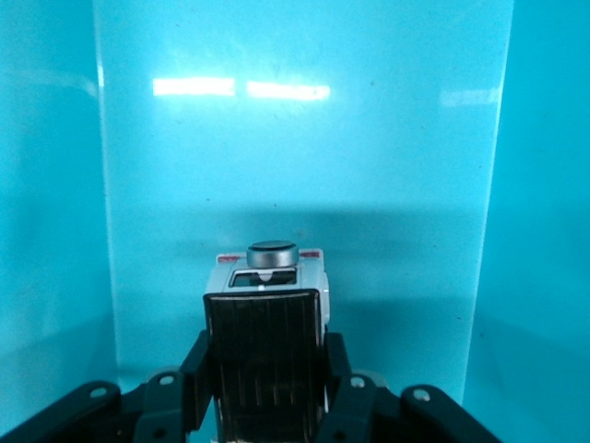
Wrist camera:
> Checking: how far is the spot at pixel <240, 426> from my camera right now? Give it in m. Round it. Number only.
0.14
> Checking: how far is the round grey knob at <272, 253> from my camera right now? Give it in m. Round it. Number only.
0.15
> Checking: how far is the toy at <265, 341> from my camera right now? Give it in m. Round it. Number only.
0.14
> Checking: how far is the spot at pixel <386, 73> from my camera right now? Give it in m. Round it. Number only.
0.19
